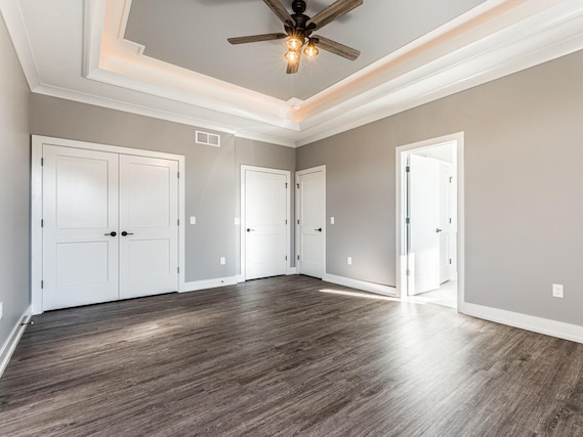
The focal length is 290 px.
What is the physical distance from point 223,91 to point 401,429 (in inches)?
170

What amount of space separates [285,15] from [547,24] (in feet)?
7.02

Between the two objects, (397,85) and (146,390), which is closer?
(146,390)

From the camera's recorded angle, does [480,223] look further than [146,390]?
Yes

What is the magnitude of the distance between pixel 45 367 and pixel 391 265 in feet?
12.6

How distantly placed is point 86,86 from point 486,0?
4.22m

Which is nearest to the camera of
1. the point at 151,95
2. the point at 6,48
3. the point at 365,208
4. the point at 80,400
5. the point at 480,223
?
the point at 80,400

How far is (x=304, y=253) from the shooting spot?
228 inches

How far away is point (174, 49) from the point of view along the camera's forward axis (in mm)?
3233

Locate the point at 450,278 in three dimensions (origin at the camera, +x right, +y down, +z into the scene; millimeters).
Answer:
(2923, 1109, 5223)

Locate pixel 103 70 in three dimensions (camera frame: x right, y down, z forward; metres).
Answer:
(-2.06, -1.64, 3.31)

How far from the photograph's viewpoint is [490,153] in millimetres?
3093

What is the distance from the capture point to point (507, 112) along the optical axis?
9.69 feet

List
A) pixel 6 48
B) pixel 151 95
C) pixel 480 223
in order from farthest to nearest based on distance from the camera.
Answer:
pixel 151 95, pixel 480 223, pixel 6 48

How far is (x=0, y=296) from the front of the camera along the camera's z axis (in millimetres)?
2337

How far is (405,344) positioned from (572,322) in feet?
5.07

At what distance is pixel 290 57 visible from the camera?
8.85ft

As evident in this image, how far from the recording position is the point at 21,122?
3106 mm

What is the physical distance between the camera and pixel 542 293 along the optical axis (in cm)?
273

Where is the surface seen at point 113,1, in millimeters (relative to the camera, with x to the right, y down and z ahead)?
(-1519, -1859, 2566)

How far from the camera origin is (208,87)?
4.13 meters

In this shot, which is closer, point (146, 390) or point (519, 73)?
point (146, 390)

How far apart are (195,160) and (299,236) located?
2.43 metres
